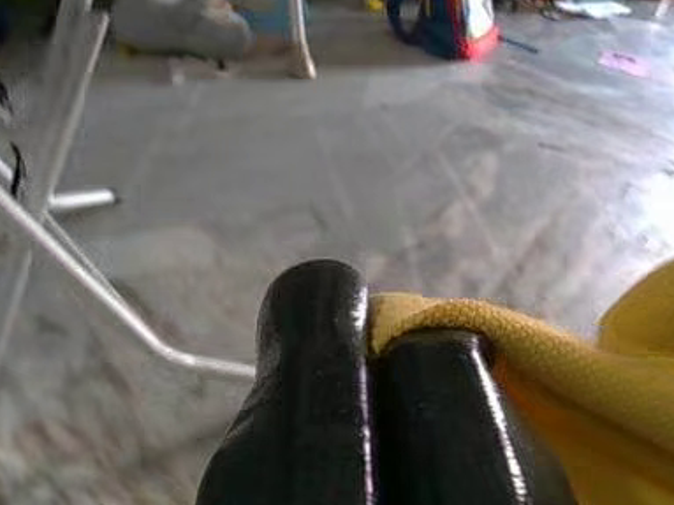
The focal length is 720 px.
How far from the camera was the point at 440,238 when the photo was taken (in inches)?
52.20

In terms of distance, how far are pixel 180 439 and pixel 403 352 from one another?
0.91 metres

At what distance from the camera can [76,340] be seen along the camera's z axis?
1.03 m

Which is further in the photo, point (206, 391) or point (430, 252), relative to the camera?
point (430, 252)

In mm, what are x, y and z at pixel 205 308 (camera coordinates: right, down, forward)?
(-207, 89, 1108)

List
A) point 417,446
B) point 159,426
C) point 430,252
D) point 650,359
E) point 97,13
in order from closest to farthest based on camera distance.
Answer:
point 417,446, point 650,359, point 97,13, point 159,426, point 430,252

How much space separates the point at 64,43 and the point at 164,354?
38.9 cm

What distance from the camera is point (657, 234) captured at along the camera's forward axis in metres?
1.43

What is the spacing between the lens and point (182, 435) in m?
0.93

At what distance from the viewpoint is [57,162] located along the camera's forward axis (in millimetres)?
655

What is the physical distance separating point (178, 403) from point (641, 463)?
0.94 meters

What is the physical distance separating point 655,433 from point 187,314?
1048 millimetres

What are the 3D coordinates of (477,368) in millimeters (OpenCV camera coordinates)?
(15, 12, 74)

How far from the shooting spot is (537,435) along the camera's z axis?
0.227ft

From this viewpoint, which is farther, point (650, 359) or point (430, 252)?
point (430, 252)

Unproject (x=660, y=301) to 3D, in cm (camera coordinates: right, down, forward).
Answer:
(4.4, 0.7, 9.7)

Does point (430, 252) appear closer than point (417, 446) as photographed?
No

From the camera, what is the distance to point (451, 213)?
138.9 cm

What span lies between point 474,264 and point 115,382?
2.134 feet

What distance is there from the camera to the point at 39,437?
905mm

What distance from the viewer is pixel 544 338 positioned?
82 mm

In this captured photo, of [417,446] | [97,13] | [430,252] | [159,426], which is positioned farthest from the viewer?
[430,252]
